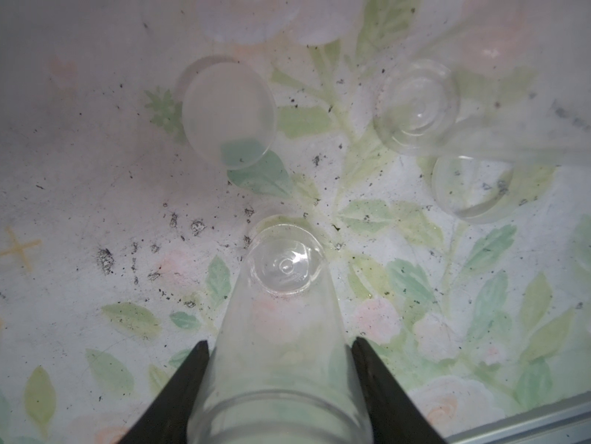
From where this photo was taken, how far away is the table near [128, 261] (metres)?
0.171 meters
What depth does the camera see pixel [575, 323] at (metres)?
0.206 meters
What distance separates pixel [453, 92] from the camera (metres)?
0.157 meters
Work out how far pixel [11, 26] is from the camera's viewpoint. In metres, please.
0.132 meters
